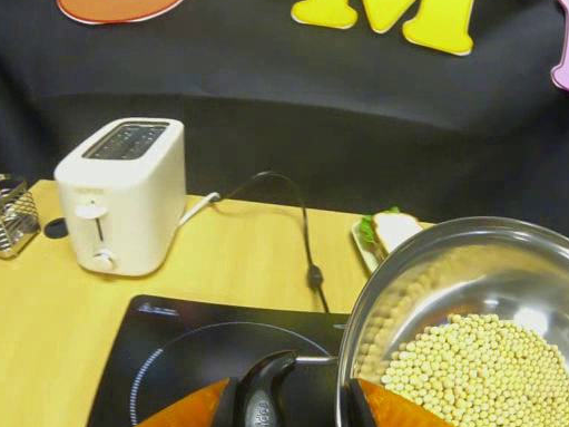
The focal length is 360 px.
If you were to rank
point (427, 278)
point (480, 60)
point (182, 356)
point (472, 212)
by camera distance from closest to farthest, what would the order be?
point (427, 278) < point (182, 356) < point (480, 60) < point (472, 212)

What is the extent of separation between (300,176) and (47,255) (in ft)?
1.535

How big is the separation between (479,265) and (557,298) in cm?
8.9

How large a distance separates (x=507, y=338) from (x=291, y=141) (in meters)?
0.517

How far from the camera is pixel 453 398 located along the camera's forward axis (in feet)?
0.581

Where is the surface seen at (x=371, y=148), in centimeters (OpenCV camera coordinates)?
(16.2, -13.9, 64.4)

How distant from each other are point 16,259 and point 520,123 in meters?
0.916

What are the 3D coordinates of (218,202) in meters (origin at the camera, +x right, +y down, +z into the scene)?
(-0.113, -0.022, 0.602)

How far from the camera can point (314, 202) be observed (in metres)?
0.704

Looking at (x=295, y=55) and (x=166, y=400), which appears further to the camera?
(x=295, y=55)

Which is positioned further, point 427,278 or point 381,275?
point 427,278

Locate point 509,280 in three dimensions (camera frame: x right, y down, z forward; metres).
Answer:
(0.178, 0.059, 0.237)

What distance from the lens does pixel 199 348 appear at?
0.289 meters

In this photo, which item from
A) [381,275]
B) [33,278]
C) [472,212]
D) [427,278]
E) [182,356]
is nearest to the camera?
[381,275]

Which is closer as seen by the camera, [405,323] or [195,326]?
[405,323]

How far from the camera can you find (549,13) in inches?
17.82

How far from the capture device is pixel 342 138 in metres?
0.636

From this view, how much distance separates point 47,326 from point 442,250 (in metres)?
0.395

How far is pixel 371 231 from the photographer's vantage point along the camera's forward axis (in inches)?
21.25

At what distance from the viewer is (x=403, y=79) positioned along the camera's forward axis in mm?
573

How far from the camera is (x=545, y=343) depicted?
0.212 metres

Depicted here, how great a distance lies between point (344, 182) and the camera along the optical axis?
682 mm

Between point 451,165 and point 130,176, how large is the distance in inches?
22.86
